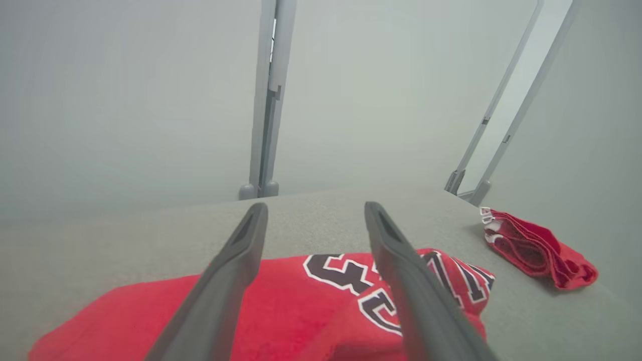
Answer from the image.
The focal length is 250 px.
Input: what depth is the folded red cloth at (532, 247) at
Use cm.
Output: 34.4cm
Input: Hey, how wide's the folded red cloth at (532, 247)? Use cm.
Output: 6.9cm
